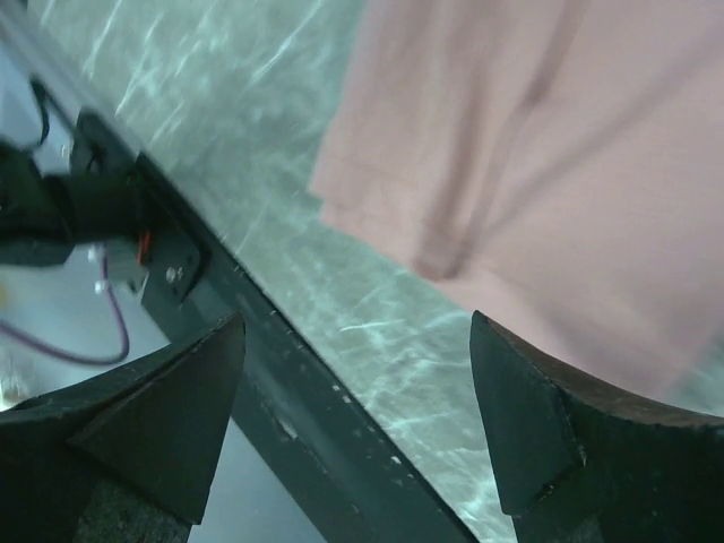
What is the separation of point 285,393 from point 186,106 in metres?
0.23

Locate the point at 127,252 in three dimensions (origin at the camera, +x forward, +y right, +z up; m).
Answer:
(0.412, -0.227, 0.015)

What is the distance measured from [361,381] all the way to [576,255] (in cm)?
16.3

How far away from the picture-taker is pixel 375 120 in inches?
10.14

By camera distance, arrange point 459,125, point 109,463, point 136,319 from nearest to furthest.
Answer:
point 109,463 < point 459,125 < point 136,319

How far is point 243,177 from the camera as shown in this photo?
32.6 centimetres

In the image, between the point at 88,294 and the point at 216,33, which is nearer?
the point at 216,33

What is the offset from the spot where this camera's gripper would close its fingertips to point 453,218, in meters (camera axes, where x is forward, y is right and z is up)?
(0.095, 0.050, 0.046)

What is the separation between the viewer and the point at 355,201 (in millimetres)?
277

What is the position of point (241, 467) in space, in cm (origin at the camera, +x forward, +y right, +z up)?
(40.3, -11.8, -18.1)

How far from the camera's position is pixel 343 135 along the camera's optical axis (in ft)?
0.89

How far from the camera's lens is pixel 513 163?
0.22 metres

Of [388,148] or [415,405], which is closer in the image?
[388,148]

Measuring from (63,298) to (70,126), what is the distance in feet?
0.67

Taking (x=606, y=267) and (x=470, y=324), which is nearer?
(x=606, y=267)

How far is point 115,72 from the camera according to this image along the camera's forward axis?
1.262ft

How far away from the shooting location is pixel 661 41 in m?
0.18

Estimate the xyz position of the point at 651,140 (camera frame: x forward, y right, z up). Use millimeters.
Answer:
(188, 119, 55)

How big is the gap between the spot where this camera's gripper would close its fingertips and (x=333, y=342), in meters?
0.17

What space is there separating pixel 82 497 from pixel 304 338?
261mm

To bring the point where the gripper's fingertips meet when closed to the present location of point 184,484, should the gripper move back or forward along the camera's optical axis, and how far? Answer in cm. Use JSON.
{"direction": "back", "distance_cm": 4.7}

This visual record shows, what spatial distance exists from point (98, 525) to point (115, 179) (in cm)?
36.0

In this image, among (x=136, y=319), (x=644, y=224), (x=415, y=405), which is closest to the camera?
(x=644, y=224)

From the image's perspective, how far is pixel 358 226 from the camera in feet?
0.92

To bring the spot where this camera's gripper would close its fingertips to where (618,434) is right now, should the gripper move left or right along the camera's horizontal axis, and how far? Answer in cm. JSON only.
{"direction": "right", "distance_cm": 3.8}

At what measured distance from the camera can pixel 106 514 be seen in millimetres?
74

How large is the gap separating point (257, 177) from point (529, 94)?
19.1 cm
